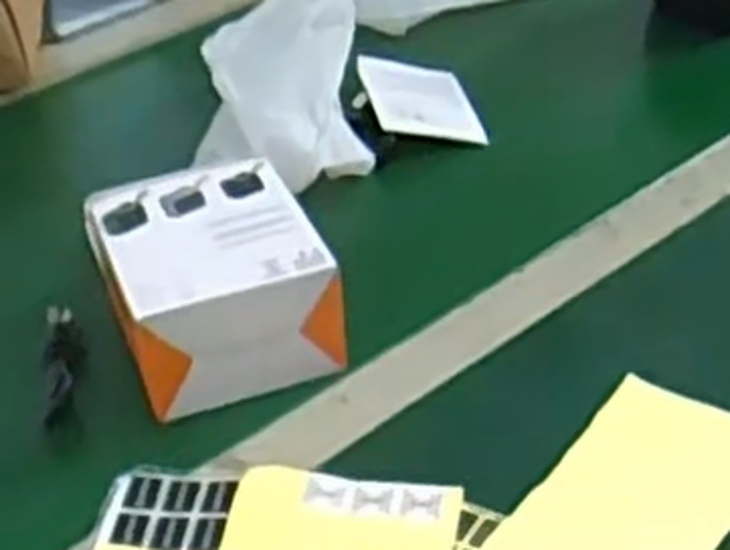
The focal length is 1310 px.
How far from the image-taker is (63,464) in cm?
64.0

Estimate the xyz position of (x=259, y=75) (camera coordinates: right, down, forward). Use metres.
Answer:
(-0.063, -0.120, 0.797)

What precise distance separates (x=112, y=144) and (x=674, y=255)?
0.409 metres

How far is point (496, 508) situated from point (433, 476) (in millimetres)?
33

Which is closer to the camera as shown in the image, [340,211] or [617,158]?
[340,211]

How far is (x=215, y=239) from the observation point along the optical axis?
644mm

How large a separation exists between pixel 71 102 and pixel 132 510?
469mm

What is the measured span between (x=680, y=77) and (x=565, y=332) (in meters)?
0.402

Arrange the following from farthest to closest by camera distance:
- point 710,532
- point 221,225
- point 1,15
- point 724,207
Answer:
point 1,15, point 724,207, point 221,225, point 710,532

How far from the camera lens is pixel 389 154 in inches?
32.21

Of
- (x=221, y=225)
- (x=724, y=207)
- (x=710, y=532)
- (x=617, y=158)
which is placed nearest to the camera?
(x=710, y=532)

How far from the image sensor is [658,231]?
730mm

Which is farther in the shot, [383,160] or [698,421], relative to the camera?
[383,160]

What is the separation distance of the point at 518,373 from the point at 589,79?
0.635 m

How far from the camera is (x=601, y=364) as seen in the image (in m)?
0.634

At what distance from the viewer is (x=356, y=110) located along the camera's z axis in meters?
0.852

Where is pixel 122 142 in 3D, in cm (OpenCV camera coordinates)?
(-16.8, -9.2, 92.0)

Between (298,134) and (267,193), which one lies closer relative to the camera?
(267,193)

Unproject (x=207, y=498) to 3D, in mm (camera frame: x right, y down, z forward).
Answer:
(-68, 97, 567)

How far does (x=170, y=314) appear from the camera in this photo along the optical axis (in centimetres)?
60.4

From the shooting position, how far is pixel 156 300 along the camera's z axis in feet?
1.978

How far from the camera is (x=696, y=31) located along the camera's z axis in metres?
0.967

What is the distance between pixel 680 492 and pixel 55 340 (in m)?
0.320
